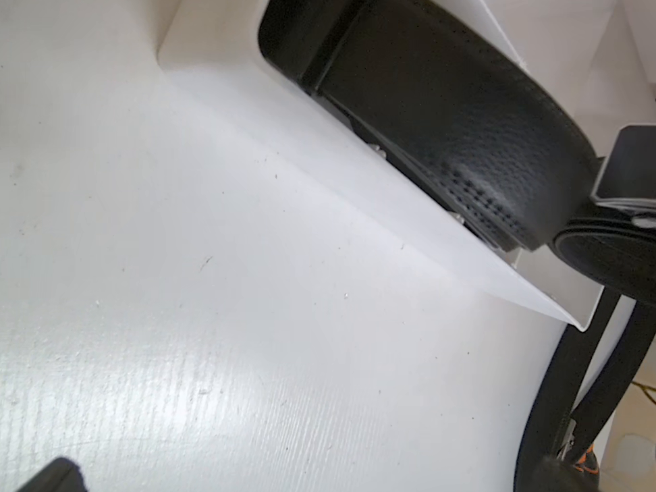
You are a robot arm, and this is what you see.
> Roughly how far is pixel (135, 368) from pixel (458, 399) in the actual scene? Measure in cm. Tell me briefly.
A straight line from pixel (135, 368) to pixel (458, 399) would be 28 cm long.
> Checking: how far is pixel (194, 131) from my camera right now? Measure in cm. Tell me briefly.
Pixel (194, 131) is at a depth of 19 cm.
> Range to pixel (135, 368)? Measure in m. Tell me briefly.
The camera is separated from pixel (135, 368) by 0.20 m.
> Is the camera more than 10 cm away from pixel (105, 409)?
yes
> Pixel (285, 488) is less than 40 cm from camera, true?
yes
